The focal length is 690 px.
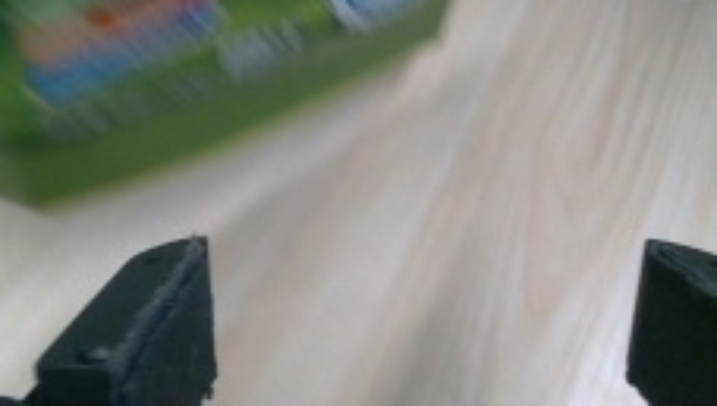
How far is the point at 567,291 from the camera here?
6.91 inches

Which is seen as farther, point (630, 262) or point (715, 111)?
point (715, 111)

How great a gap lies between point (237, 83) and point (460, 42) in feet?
0.305

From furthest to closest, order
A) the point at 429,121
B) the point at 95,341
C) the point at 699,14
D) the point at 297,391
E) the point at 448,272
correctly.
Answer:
the point at 699,14, the point at 429,121, the point at 448,272, the point at 297,391, the point at 95,341

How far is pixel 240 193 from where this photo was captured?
18.4 cm

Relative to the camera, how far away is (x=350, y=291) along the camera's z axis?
0.170 metres

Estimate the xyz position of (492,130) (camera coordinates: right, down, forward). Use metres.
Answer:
(0.040, -0.021, 0.205)

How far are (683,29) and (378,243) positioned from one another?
0.143 meters

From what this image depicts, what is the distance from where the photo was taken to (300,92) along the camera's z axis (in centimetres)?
17.6

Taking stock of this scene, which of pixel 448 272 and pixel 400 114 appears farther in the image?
pixel 400 114

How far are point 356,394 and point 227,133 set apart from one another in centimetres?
7.0

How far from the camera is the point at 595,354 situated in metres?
0.166

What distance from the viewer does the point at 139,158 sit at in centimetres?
15.7

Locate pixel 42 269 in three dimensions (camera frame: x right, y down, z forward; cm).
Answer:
(-7.7, 1.6, 16.6)

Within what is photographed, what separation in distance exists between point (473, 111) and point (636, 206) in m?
0.055

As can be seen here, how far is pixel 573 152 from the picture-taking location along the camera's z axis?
20.3 cm

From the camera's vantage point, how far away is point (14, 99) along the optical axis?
129 millimetres

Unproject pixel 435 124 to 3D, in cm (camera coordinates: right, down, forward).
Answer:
(2.3, -2.3, 20.4)

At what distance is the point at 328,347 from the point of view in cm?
16.1

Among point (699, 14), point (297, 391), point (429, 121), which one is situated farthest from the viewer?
point (699, 14)

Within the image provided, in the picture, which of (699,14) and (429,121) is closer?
(429,121)

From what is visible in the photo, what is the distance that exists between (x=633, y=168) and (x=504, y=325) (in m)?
0.069

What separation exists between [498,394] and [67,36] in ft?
0.390
